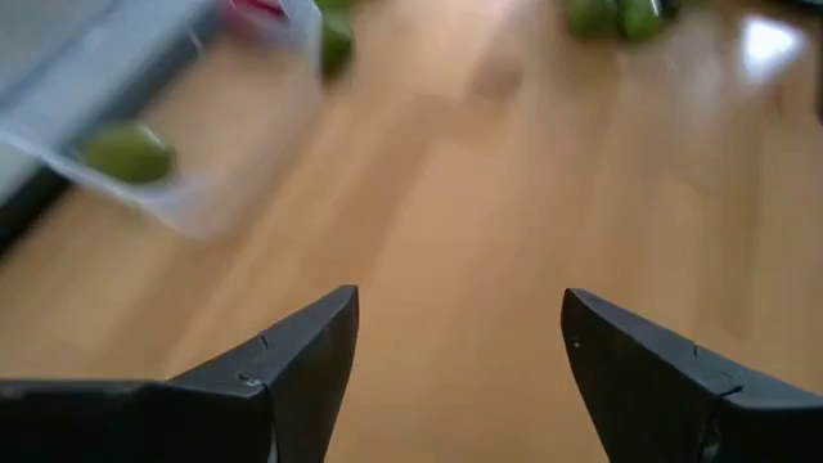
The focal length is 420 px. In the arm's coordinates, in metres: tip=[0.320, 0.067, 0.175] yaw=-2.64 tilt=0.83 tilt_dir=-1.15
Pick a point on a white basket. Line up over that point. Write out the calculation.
White basket: pixel (212, 113)
Going straight down, the gripper lands at: (408, 396)
Gap right in the picture ≈ -0.173 m
Gap up in the picture ≈ 0.227 m
Picture right, in the arm's axes = (cos(yaw), sin(yaw)) = (cos(-2.64), sin(-2.64)) = (-0.877, -0.481)
Picture up, in the arm's axes = (-sin(yaw), cos(yaw)) = (0.481, -0.877)
Move = gap right × picture right + gap up × picture up = -0.173 × (-0.877, -0.481) + 0.227 × (0.481, -0.877) = (0.261, -0.116) m
Target = tip + move = (0.320, 0.067) + (0.261, -0.116) = (0.581, -0.049) m
Length of the move = √(0.261² + (-0.116)²) = 0.286 m
Lined up already (within 0.02 m)? 0.286 ≥ 0.02, so no
